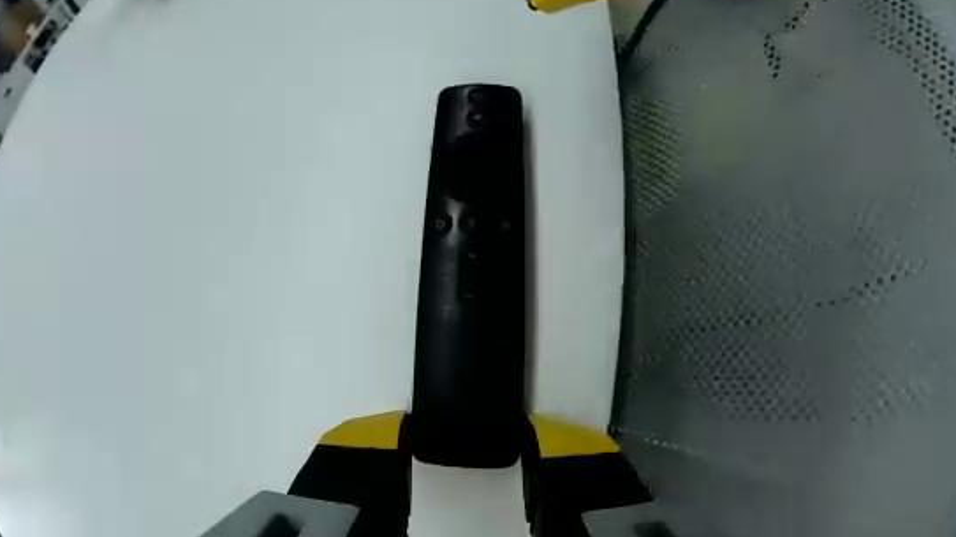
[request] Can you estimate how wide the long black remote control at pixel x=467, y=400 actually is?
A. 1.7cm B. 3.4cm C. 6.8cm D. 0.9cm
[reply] B
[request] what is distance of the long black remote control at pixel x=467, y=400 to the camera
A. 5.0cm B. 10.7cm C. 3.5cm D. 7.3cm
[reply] B
